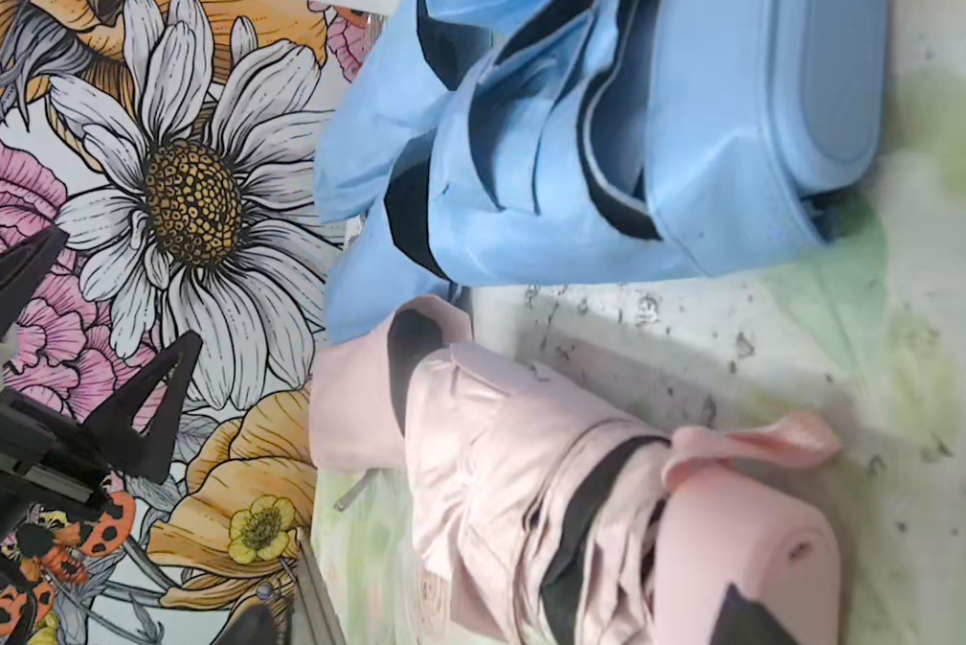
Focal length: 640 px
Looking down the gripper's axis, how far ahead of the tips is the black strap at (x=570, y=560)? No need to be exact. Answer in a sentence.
Moving straight along its axis, the tool tip reaches the level of the black strap at (x=570, y=560) after 3 cm.
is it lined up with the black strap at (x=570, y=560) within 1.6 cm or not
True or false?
false
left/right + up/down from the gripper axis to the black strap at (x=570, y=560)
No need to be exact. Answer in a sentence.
To center the black strap at (x=570, y=560) on the tool axis, the gripper moves 1 cm to the right and 3 cm down.
